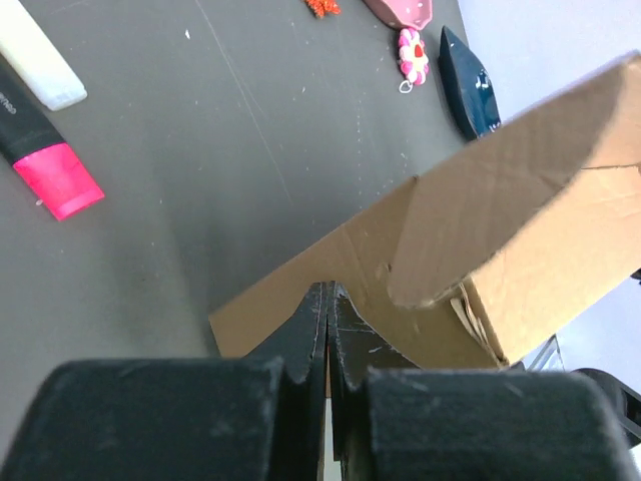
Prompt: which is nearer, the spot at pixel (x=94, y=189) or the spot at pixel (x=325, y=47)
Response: the spot at pixel (x=94, y=189)

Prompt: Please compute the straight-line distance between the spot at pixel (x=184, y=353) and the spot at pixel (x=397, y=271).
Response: 16.0 cm

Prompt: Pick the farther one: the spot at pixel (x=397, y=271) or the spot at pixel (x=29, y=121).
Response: the spot at pixel (x=29, y=121)

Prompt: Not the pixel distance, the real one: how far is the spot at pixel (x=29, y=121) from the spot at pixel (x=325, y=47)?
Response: 28.6 cm

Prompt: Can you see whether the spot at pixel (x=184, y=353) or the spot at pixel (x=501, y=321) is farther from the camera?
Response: the spot at pixel (x=184, y=353)

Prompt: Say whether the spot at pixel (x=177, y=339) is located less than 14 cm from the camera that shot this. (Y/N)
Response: N

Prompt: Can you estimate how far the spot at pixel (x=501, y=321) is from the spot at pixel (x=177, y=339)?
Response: 18.6 cm

